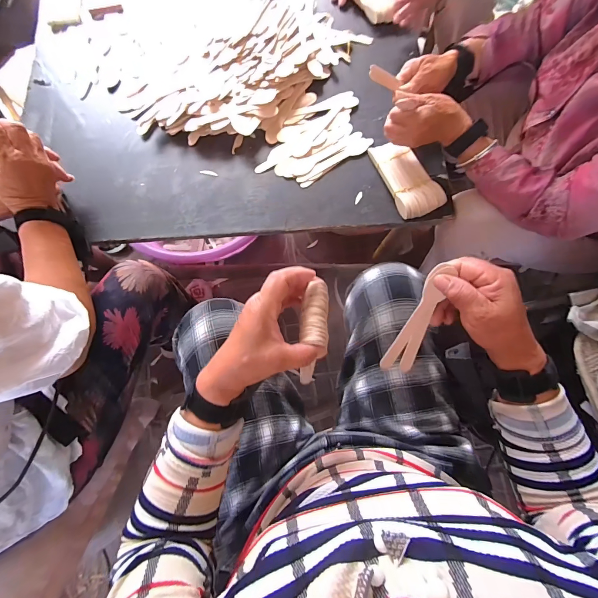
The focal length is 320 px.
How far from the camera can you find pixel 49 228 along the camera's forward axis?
0.469 meters

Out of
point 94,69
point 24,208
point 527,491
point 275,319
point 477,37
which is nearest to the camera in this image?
point 275,319

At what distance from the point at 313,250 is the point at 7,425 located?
2.686ft

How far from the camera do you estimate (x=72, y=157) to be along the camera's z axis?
611 mm

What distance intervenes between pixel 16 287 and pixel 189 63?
55.9cm

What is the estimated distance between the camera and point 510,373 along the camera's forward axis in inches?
12.81

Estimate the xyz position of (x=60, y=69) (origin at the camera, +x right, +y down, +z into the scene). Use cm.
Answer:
(-50.4, -48.4, 67.6)

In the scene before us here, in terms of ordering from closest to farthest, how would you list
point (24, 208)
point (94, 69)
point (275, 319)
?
point (275, 319) → point (24, 208) → point (94, 69)

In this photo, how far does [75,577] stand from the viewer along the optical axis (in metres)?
0.517

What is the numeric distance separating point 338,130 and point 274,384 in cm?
48.6

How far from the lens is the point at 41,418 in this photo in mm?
442

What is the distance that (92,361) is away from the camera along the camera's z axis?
0.487 metres

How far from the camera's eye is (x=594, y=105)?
47.5 cm

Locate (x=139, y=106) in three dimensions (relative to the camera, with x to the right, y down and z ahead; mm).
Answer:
(-315, -379, 630)

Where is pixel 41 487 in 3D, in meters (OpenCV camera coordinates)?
(-0.353, 0.258, 0.439)

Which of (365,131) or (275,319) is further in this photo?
(365,131)

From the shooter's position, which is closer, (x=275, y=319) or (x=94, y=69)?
(x=275, y=319)

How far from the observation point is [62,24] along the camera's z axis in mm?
692

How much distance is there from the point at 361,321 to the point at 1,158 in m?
0.537

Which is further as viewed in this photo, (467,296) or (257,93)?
(257,93)

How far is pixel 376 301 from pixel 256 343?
0.788 feet

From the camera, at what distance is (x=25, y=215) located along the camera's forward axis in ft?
1.509

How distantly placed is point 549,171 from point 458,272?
344 millimetres
